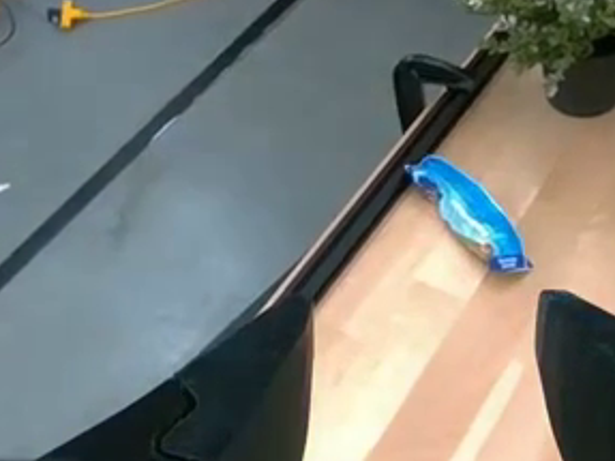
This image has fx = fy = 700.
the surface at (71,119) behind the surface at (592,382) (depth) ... 2.19 metres
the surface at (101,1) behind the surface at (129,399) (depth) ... 1.22 metres
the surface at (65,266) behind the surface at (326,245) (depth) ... 1.28 metres
